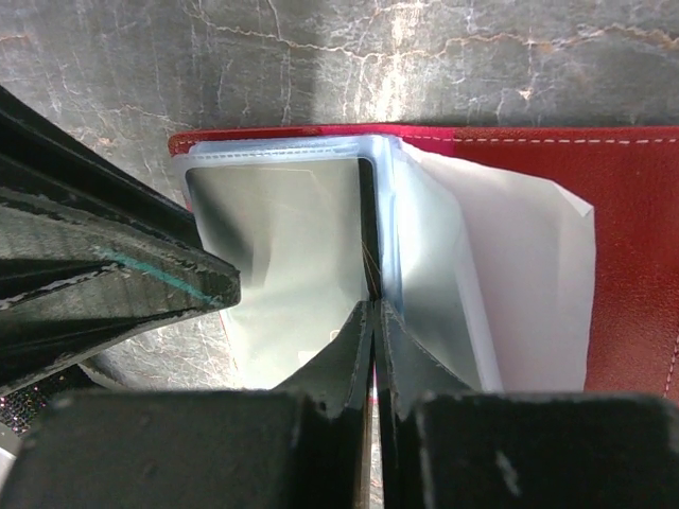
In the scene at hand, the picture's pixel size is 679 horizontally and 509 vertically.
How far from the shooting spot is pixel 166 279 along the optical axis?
0.127 metres

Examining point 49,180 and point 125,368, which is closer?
point 49,180

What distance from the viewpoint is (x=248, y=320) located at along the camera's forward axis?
0.165 metres

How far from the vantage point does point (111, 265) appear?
0.386ft

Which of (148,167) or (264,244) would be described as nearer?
(264,244)

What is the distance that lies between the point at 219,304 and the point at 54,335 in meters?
0.041

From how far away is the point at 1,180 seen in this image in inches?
3.74

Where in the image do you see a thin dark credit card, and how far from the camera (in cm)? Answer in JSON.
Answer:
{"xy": [364, 227], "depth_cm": 13.2}

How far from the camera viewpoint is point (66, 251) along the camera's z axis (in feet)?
0.364

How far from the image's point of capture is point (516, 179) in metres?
0.113

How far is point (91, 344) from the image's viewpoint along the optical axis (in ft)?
0.414

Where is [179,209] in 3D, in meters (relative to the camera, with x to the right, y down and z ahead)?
(-0.048, -0.014, 0.143)

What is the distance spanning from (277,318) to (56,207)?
0.077m

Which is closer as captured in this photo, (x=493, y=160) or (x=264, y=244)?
(x=493, y=160)

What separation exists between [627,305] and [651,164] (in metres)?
0.038

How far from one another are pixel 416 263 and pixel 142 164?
0.113 metres

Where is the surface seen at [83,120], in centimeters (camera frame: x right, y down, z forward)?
(-9.7, -5.1, 18.3)

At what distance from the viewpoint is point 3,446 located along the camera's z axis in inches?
15.08
